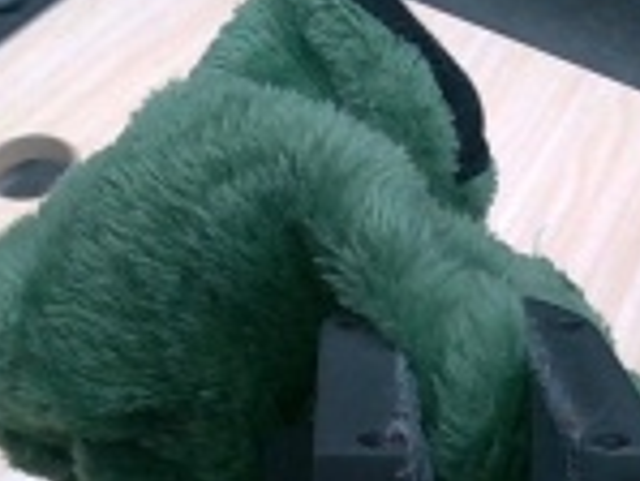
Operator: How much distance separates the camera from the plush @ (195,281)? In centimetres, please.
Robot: Depth: 10.4 cm.
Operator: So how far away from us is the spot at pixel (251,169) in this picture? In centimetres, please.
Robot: 10.4 cm or so.
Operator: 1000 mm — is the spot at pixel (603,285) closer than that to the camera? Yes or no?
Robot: yes
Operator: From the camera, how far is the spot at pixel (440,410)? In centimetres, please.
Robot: Roughly 9.1 cm.
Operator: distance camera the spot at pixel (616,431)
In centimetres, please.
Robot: Its depth is about 7.7 cm.
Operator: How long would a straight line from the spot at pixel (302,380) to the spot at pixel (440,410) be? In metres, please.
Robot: Just about 0.026 m.
